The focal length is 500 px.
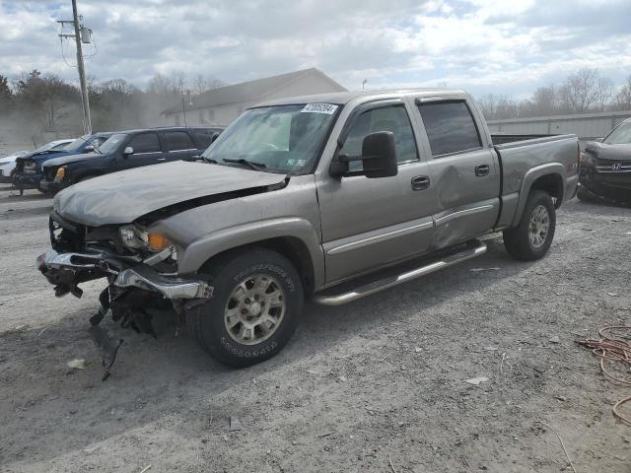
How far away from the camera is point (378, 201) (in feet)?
13.7

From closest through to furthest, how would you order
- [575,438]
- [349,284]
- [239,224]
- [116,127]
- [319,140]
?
[575,438]
[239,224]
[319,140]
[349,284]
[116,127]

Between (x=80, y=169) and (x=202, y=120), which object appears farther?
(x=202, y=120)

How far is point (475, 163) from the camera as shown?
16.4ft

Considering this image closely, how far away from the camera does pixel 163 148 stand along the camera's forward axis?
1195 centimetres

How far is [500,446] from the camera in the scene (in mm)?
2748

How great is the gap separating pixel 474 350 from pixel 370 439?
1.40m

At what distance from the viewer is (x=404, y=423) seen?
2.98 meters

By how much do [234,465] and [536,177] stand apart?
459 cm

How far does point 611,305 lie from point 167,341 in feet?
13.1

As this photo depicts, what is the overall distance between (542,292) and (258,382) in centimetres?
313

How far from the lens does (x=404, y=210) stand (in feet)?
14.4

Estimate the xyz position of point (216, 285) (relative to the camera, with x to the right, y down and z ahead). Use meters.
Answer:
(-0.66, 0.32, 3.34)

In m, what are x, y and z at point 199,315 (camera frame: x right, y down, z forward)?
(-0.77, 0.52, 3.33)

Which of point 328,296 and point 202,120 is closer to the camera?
point 328,296

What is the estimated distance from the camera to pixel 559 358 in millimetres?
3711

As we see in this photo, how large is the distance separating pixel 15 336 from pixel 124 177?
1.69 metres

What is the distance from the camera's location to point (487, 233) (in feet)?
17.6

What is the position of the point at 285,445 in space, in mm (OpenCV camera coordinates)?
(-168, 1172, 2814)

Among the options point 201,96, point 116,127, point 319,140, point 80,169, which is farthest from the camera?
point 201,96

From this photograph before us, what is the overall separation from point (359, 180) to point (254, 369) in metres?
1.67

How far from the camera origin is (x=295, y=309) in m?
3.78

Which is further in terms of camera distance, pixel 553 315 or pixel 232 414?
pixel 553 315
